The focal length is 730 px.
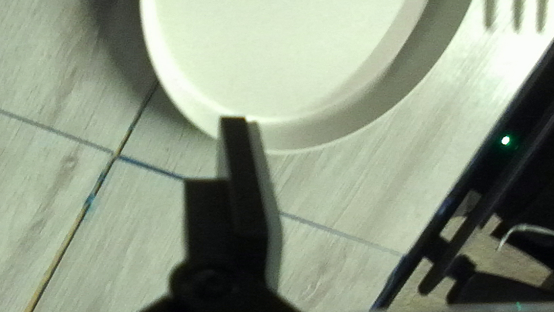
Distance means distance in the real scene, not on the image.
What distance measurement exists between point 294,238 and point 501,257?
2.155 feet

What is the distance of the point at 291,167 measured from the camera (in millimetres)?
555

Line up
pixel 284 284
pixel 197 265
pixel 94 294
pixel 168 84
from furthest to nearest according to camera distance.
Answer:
pixel 284 284, pixel 94 294, pixel 168 84, pixel 197 265

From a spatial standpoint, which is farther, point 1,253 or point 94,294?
point 94,294

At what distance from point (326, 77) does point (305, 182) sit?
8.8 cm

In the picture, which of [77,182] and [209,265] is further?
[77,182]

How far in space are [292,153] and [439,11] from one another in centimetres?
14.7

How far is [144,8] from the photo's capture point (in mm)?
406

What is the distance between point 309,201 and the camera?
1.905 ft

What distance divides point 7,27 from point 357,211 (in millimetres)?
330

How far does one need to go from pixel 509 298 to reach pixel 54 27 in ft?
3.17

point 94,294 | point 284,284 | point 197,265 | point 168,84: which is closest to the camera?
point 197,265

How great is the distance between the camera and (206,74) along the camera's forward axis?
0.47m

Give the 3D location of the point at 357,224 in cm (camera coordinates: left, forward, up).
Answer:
(-6.5, 62.1, -5.6)

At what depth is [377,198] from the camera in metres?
0.62

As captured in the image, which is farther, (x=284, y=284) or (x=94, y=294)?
(x=284, y=284)

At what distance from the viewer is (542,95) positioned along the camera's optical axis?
65.7 centimetres

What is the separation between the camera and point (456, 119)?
62.1cm

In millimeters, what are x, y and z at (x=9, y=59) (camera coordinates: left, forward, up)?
(155, 405, 56)

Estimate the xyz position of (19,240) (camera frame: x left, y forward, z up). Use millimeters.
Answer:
(170, 463, -56)

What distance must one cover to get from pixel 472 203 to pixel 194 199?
57.3 cm

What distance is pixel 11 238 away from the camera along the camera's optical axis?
45.8 cm

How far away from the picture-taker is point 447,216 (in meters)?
0.67
